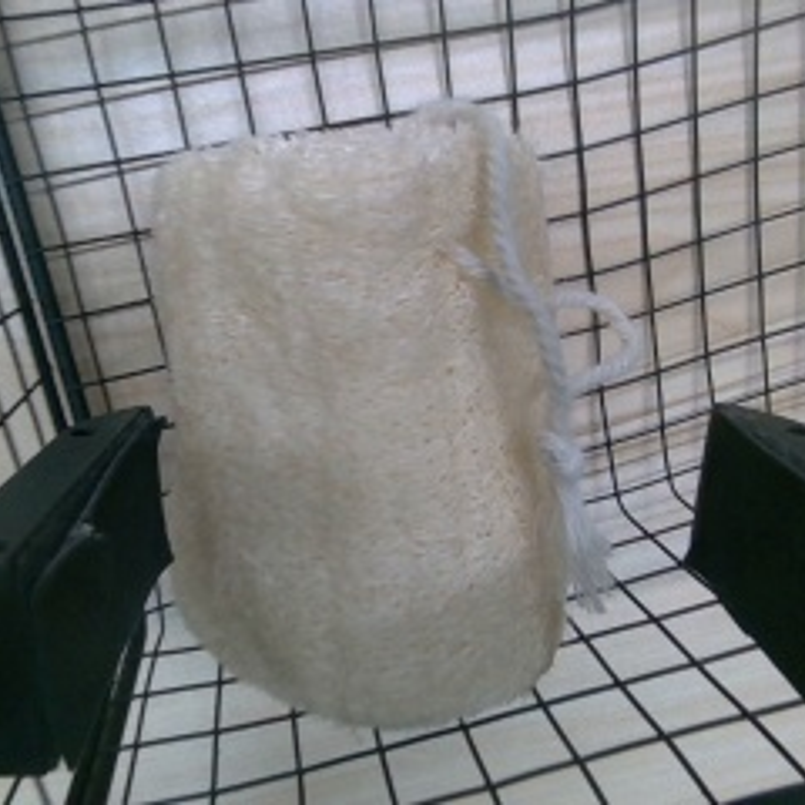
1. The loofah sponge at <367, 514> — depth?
~9.1 cm
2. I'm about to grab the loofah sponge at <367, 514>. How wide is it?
~4.7 cm
